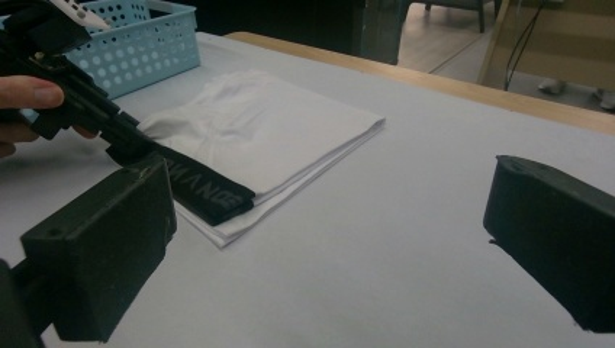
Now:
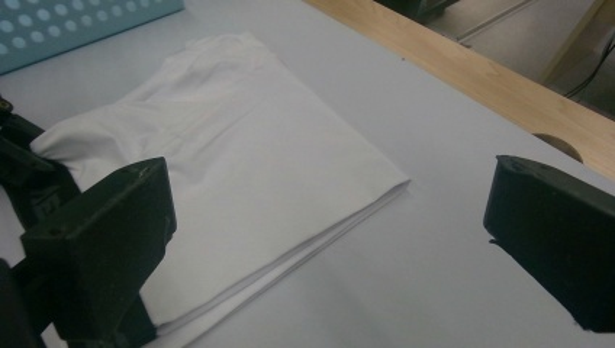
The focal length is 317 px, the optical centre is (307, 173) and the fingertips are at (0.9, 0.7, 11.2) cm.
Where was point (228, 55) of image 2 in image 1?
[246, 79]
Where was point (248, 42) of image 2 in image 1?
[256, 72]
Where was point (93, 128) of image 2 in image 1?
[174, 116]
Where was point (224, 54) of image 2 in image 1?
[243, 78]
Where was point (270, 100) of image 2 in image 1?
[283, 97]
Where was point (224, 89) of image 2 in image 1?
[251, 94]
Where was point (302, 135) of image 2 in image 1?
[309, 110]
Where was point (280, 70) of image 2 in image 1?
[284, 83]
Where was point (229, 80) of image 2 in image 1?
[252, 91]
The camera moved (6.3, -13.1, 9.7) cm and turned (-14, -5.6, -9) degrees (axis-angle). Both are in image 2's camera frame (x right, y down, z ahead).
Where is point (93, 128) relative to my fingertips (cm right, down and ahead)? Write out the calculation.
In image 1: (174, 116)
Lens distortion: small
With the camera's turn undone = (174, 116) rotated by (14, 5.6, 9) degrees = (217, 15)
Parallax in x = 217 - 93 = 124 px
Pixels from centre = 217 - 307 = -90 px
Depth = (focal length * move right - pixels from centre * move ahead) / parallax = (317 * 6.3 - (-90) * 9.7) / 124 = (1997.1 - (-873)) / 124 = 2870.1 / 124 = 23.1 cm
Right of the camera: about -15.7 cm
Down from the camera: about -3.4 cm
From the fingertips = (right, down, depth) - fingertips = (-15.7, -3.4, 23.1) - (0.9, 0.7, 11.2) = (-16.6, -4.1, 11.9) cm
Would closing now pinch that exact spot? no
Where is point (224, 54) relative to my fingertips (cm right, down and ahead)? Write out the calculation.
In image 1: (243, 78)
Lens distortion: small
With the camera's turn undone = (243, 78) rotated by (14, 5.6, 9) degrees = (293, -21)
Parallax in y = -21 - 54 = -75 px
Pixels from centre = -21 - 173 = -194 px
Depth = (focal length * move down - pixels from centre * move ahead) / parallax = (317 * (-13.1) - (-194) * 9.7) / (-75) = (-4152.7 - (-1881.8)) / (-75) = -2270.9 / (-75) = 30.3 cm
Right of the camera = (x - centre x) * depth / focal length = (224 - 307) * 30.3 / 317 = -7.9 cm
Down from the camera = (y - centre y) * depth / focal length = (54 - 173) * 30.3 / 317 = -11.4 cm
From the fingertips = (right, down, depth) - fingertips = (-7.9, -11.4, 30.3) - (0.9, 0.7, 11.2) = (-8.8, -12.1, 19.1) cm
Would closing now pinch that exact spot? no
